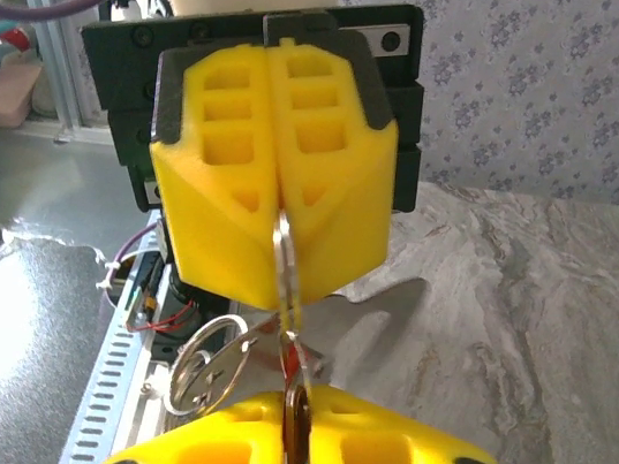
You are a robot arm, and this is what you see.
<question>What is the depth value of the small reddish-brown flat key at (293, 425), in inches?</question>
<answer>Its depth is about 3.2 in.</answer>
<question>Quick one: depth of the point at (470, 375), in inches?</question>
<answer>Somewhere near 18.9 in.</answer>
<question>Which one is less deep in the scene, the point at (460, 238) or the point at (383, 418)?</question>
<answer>The point at (383, 418), it seems.</answer>
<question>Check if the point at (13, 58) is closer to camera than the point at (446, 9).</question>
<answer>No</answer>
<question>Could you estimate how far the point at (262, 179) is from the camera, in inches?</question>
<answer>About 3.3 in.</answer>
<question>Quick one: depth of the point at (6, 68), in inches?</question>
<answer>About 29.0 in from the camera.</answer>
